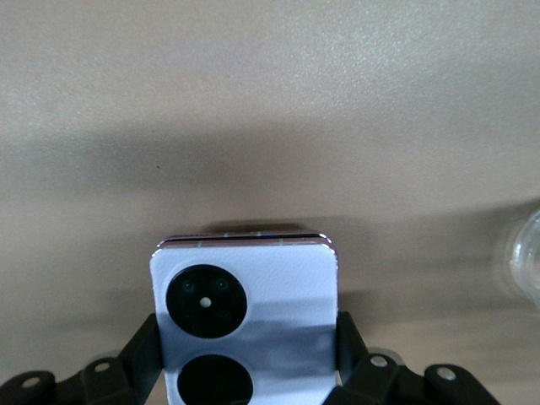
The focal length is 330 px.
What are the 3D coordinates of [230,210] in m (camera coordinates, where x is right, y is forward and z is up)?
(-0.018, 0.143, -0.003)

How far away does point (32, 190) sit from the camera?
0.471 ft

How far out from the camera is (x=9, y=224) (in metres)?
0.149

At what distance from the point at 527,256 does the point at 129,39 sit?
191mm

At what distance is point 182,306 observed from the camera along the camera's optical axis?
12.3 cm

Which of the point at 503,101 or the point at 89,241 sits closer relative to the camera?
the point at 503,101

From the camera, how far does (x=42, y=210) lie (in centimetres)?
14.6

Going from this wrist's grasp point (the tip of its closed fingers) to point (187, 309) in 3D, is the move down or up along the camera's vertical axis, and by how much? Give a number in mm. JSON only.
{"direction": "up", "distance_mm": 20}

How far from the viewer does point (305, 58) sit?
0.411 feet

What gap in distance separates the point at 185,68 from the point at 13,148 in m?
0.083

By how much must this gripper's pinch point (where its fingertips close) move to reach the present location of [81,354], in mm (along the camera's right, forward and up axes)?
(-88, 4, -19)

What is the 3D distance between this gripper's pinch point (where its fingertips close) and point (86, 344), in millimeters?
86

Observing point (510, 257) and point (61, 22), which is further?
point (510, 257)

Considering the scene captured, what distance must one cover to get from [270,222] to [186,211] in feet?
0.122

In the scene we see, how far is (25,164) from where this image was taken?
14.0 centimetres

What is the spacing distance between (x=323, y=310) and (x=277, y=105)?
0.271 feet

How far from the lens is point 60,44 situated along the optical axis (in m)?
0.126

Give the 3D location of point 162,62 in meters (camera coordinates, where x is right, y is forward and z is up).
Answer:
(-0.043, 0.127, 0.055)

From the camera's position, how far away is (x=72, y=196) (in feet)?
0.472

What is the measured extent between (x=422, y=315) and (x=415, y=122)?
91 millimetres

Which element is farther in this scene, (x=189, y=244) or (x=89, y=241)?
(x=89, y=241)

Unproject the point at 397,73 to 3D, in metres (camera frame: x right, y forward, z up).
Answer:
(0.049, 0.126, 0.050)

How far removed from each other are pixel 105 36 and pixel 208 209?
0.079 metres

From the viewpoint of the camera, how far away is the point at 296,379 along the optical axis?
13.2 cm

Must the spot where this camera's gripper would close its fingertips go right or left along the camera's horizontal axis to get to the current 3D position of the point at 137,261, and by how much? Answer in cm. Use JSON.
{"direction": "left", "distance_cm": 5.2}
